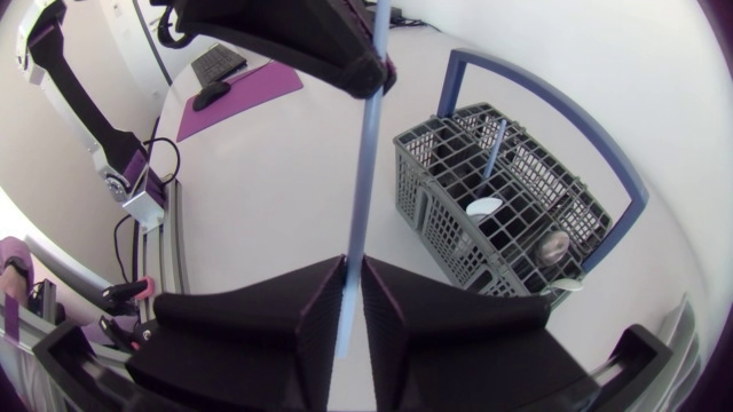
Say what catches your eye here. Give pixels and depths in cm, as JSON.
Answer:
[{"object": "metal spoon", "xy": [557, 247], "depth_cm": 14.4}, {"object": "white spoon", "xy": [485, 208], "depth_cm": 18.1}]

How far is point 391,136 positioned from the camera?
0.439 metres

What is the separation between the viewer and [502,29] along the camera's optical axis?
1.837ft

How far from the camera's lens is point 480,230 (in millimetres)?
186

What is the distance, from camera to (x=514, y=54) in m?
0.571

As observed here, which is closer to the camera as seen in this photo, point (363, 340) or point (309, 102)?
point (363, 340)

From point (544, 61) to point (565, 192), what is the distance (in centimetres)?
54.7

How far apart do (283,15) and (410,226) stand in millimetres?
292

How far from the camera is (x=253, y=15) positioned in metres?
0.069

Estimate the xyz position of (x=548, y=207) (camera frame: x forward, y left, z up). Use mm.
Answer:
(188, -172, -13)

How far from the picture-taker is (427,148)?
0.829 feet

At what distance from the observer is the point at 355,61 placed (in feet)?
0.208

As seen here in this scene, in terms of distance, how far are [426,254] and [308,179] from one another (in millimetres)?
210

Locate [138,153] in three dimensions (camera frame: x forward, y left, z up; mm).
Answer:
(296, 338, 60)

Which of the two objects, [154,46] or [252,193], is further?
[154,46]

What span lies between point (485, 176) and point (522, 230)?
0.060 meters

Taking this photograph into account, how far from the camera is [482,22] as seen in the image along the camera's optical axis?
60.7 centimetres

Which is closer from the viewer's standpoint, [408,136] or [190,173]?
[408,136]
